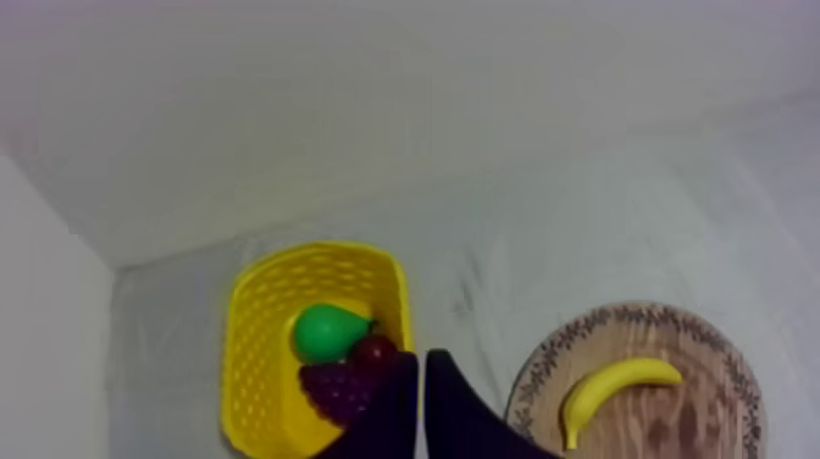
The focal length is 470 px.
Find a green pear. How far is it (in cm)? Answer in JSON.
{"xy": [326, 331], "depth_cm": 50.3}
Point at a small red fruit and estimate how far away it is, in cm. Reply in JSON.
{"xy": [376, 353], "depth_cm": 49.2}
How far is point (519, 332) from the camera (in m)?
0.537
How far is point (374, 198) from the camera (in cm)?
67.3
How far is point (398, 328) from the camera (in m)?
0.508
